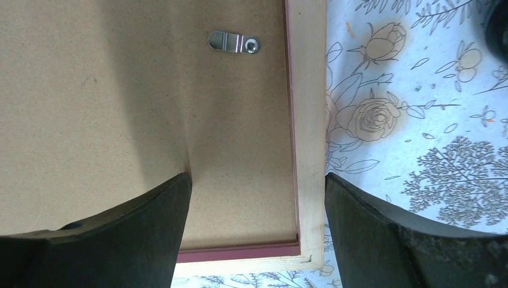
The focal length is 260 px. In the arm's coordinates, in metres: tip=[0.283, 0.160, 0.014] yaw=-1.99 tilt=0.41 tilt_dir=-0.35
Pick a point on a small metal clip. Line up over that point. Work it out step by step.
Small metal clip: at (224, 41)
Spot straight below the gripper: (255, 171)
Error right in the image ≈ -0.013 m
Error up in the image ≈ 0.073 m
Image right, in the arm's axes = (cos(yaw), sin(yaw)) = (cos(-1.99), sin(-1.99)) = (-0.407, -0.913)
Image up, in the arm's axes = (-sin(yaw), cos(yaw)) = (0.913, -0.407)
Move = error right · image right + error up · image up = -0.013 · (-0.407, -0.913) + 0.073 · (0.913, -0.407) = (0.072, -0.018) m
New position = tip + move = (0.283, 0.160) + (0.072, -0.018) = (0.355, 0.142) m
Distance to move = √(0.072² + (-0.018)²) = 0.074 m
Lined up before moving (within 0.02 m)? 0.074 ≥ 0.02, so no
